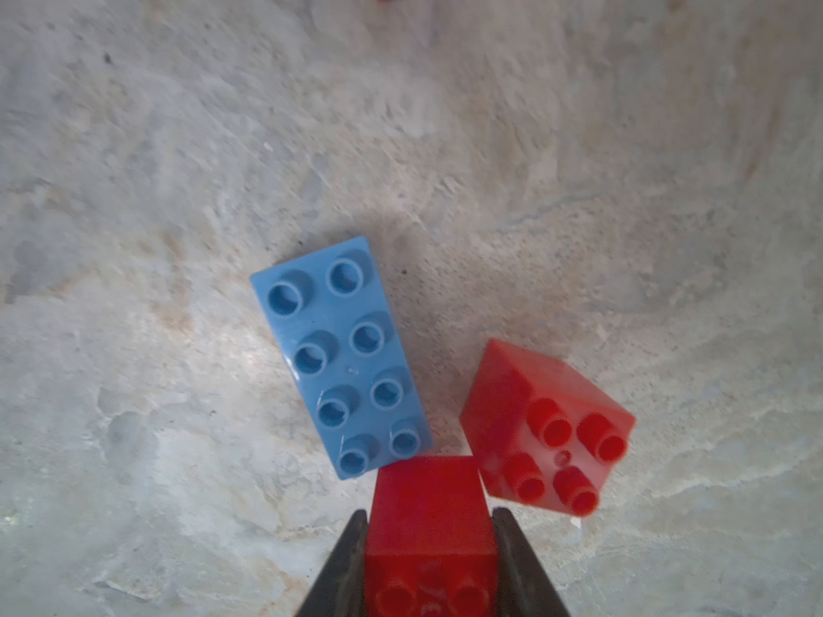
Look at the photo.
Sweeping the light blue brick near [339, 354] closer to the loose red brick near [543, 428]: fingers go on which side of the light blue brick near [339, 354], left or right, in the camera view?
Answer: Left
Would a robot be mistaken if it reported that the light blue brick near [339, 354] appears right of the loose red brick near [543, 428] in the camera image?
Answer: Yes
